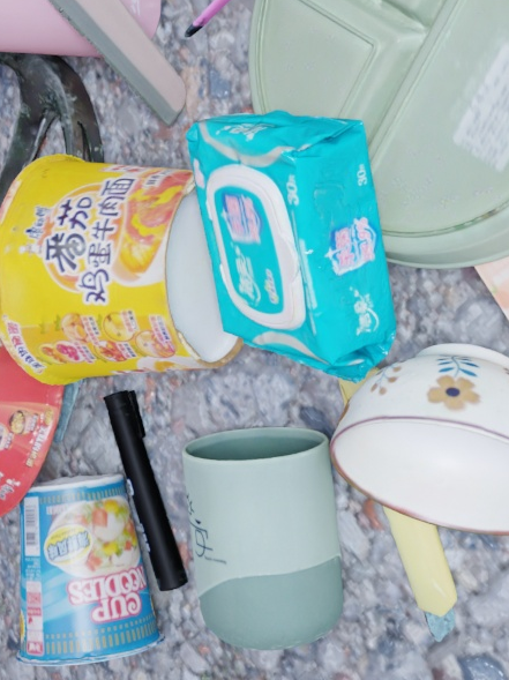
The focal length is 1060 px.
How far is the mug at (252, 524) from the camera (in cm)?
60.6
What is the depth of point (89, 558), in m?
0.646
